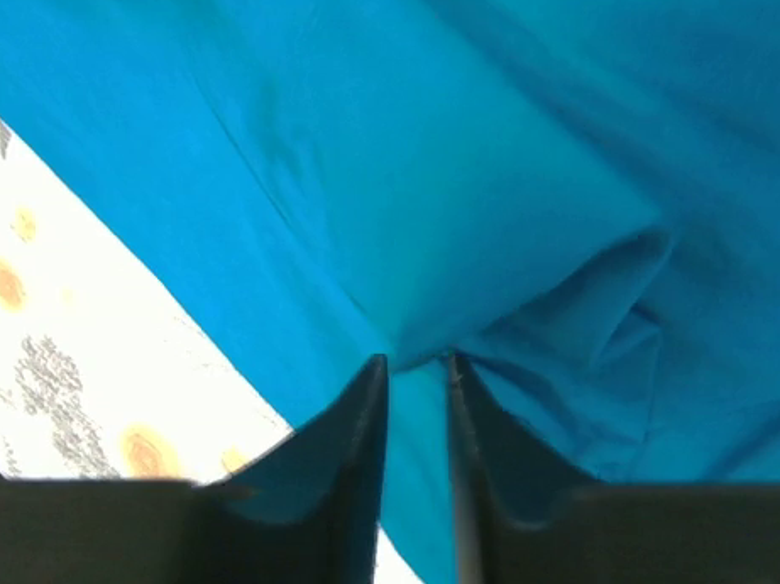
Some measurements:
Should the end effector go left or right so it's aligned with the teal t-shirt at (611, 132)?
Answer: Right
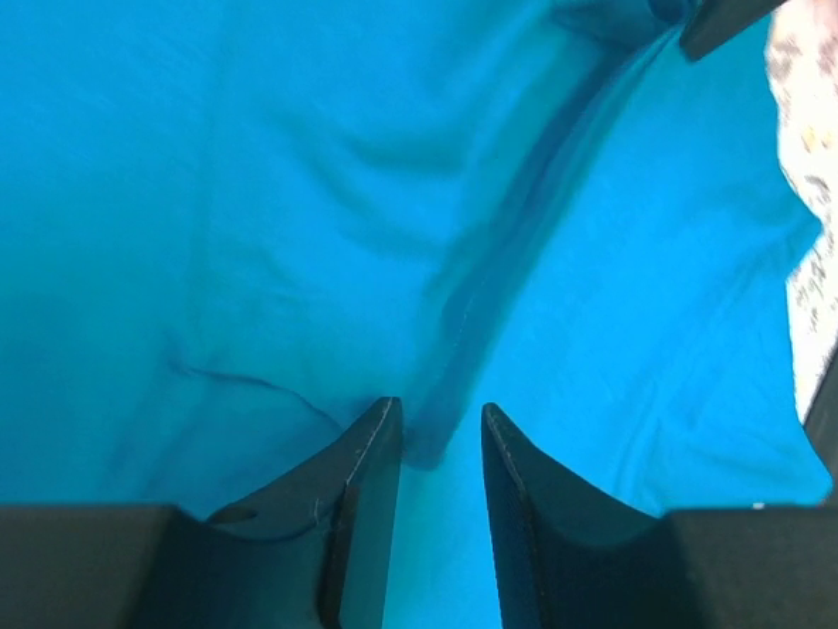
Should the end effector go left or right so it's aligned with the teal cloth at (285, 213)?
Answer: Left
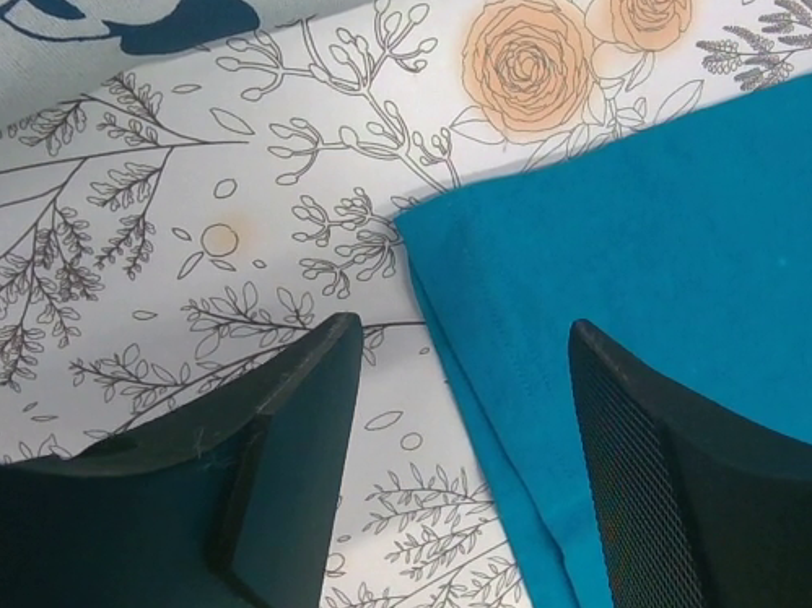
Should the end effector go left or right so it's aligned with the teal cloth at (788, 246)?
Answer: Right
